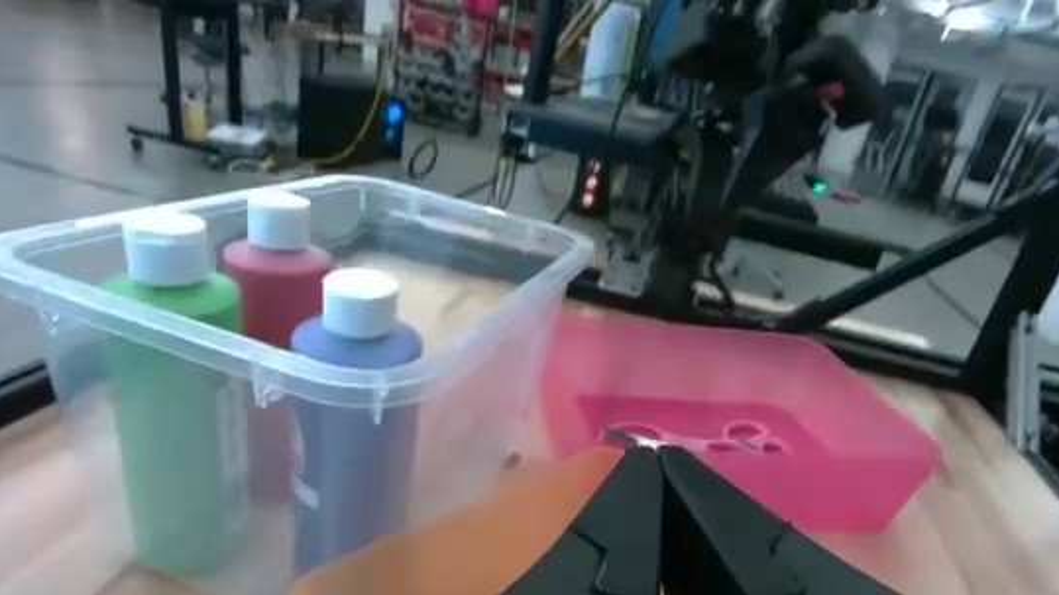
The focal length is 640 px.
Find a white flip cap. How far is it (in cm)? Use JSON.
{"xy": [360, 287], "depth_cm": 23.7}
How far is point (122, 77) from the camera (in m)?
5.17
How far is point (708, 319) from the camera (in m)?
0.72
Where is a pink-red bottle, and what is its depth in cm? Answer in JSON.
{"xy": [276, 266], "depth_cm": 29.6}
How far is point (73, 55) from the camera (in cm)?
528.2
